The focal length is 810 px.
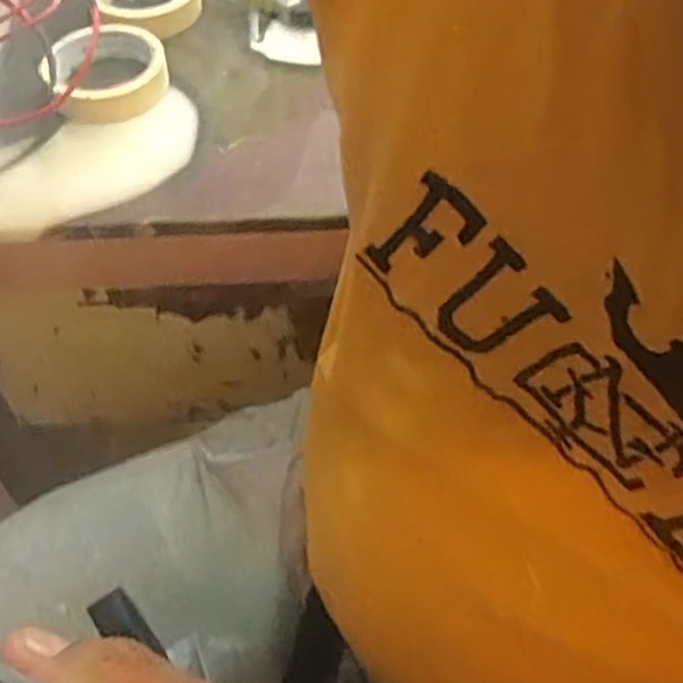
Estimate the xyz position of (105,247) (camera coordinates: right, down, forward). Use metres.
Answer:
(-0.166, -0.066, 0.555)

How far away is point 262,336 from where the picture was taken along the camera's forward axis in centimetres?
64.6

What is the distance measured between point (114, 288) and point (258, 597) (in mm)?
253

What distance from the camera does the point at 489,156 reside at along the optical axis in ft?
0.84

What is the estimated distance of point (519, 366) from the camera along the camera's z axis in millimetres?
305

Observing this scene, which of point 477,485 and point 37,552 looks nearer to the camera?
point 477,485

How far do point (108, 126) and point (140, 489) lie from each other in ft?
0.90

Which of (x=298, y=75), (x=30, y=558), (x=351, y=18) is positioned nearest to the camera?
(x=351, y=18)

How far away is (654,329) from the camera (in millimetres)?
258

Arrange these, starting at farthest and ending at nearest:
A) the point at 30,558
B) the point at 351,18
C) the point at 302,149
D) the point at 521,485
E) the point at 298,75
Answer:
the point at 298,75 → the point at 302,149 → the point at 30,558 → the point at 521,485 → the point at 351,18

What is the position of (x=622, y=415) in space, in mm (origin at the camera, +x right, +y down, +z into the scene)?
(96, 25, 286)

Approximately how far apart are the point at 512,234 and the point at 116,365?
46.7cm

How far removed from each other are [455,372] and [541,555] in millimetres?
79

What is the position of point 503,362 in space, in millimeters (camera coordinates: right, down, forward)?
(61, 8, 308)

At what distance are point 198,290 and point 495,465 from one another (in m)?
0.33

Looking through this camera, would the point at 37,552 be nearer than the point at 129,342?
Yes

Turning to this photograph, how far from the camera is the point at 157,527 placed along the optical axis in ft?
1.59

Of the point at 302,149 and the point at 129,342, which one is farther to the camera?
the point at 129,342

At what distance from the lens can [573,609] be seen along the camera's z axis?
32.3cm

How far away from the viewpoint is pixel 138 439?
0.75 m

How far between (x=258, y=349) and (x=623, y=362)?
1.369ft

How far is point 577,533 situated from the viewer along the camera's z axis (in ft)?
1.05

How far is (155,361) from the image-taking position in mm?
665
